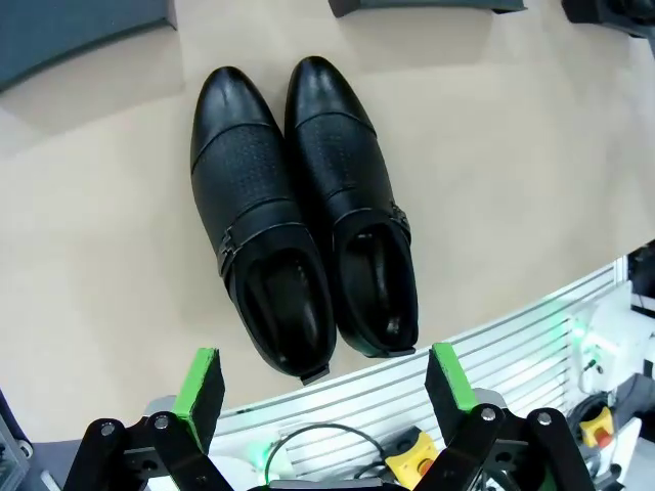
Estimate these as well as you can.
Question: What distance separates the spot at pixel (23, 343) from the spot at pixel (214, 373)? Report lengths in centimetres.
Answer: 32.8 cm

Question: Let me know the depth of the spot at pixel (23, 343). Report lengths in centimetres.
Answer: 29.3 cm

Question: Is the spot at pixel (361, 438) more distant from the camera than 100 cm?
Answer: no

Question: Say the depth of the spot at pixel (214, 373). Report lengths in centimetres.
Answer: 13.4 cm

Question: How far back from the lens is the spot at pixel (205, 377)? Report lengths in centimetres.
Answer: 12.4 cm

